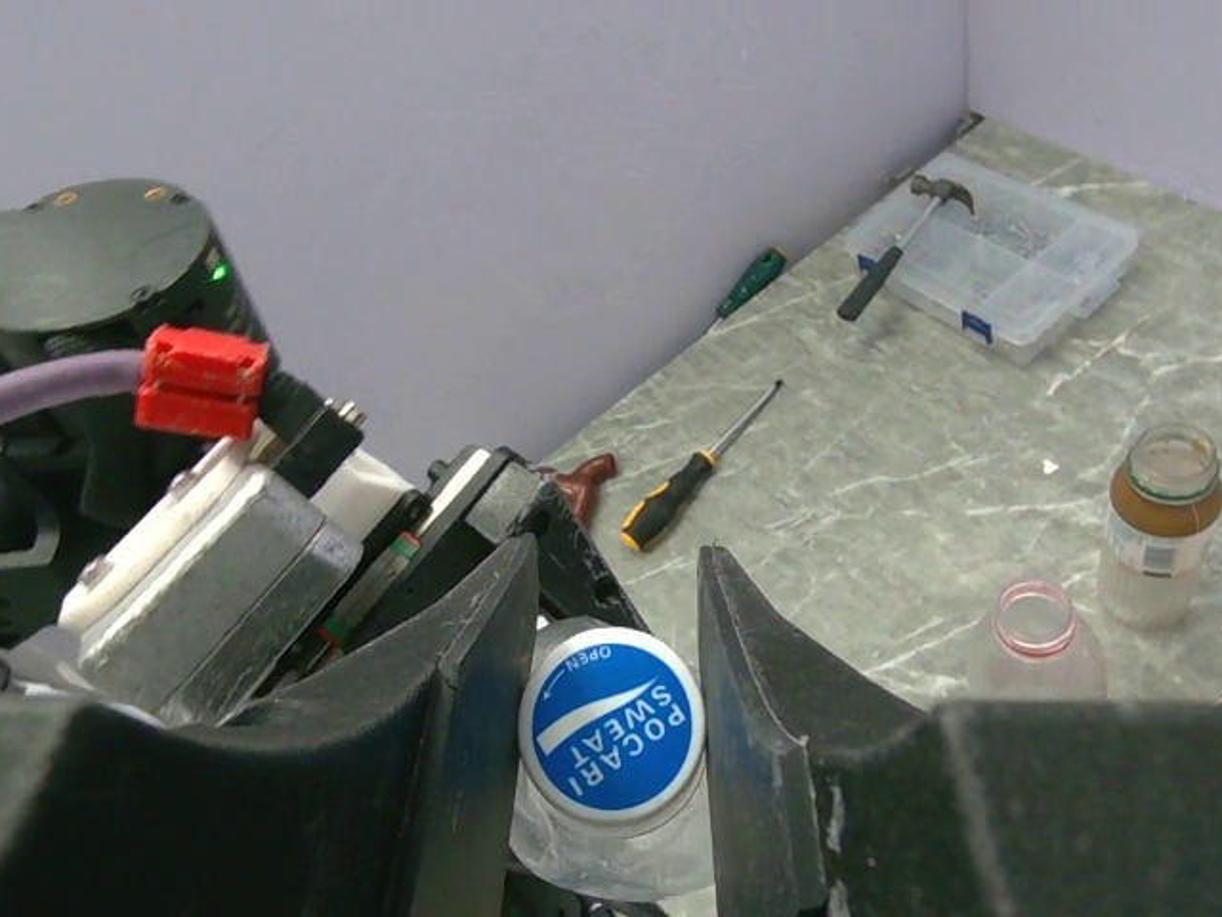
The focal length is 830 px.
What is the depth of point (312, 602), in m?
0.144
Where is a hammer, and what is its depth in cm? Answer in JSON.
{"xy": [940, 190], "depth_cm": 72.1}
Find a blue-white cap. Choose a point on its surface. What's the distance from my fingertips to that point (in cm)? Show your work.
Where the fingertips would meet: at (616, 559), depth ≈ 14.9 cm
Blue-white cap: at (613, 726), depth ≈ 12.5 cm
Forward = object depth − fingertip depth = 12.5 − 14.9 = -2.4 cm
Right of the fingertips ≈ 0.0 cm
Down from the fingertips ≈ 2.2 cm
Straight-line distance = √(forward² + right² + down²) = √((-2.4)² + 0.0² + 2.2²) = 3.3 cm
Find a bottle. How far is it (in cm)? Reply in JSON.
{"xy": [1165, 497], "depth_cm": 41.1}
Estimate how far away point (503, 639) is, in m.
0.115
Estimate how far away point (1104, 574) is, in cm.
50.9
